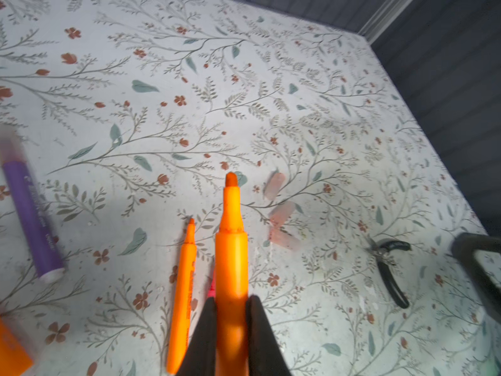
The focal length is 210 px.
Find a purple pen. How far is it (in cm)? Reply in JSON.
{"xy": [6, 141], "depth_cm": 17.5}
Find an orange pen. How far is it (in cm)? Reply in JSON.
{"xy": [231, 237], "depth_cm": 9.1}
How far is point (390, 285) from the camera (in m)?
0.287
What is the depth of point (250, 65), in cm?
35.9
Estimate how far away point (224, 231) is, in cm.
9.4
